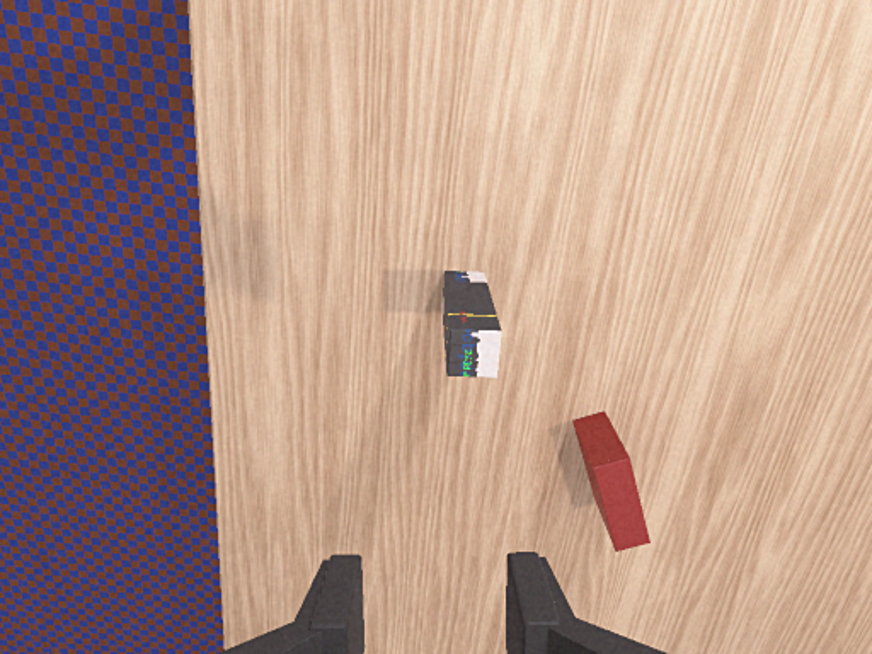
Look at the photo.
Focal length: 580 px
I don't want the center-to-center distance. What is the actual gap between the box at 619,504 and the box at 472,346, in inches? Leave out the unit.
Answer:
4.3
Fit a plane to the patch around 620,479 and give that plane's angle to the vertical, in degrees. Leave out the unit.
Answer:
90
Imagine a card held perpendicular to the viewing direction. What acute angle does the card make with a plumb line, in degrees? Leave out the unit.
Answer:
67
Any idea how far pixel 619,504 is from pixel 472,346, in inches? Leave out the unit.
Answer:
6.8
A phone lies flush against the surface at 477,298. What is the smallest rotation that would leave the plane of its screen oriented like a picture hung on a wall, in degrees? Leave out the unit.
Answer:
0
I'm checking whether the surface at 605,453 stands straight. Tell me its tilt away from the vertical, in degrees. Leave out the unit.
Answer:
0
